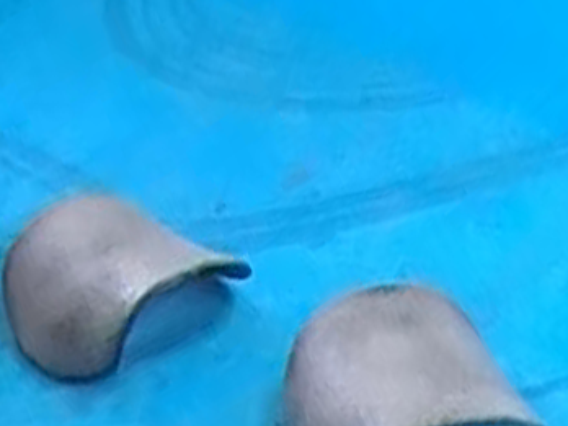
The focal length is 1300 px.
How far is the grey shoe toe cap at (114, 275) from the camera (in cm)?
55.4
